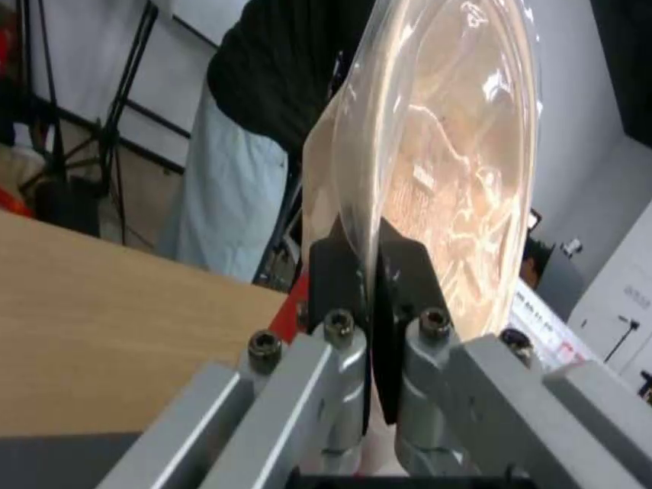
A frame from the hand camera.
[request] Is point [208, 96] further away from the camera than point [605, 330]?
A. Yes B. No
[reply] B. No
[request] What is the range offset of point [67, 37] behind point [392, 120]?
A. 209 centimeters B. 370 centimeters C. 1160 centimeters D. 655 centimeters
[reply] A. 209 centimeters
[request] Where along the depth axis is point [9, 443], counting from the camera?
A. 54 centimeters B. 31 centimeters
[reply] B. 31 centimeters
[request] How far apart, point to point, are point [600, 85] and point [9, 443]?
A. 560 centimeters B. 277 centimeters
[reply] A. 560 centimeters
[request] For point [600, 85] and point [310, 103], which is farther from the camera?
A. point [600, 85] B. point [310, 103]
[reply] A. point [600, 85]
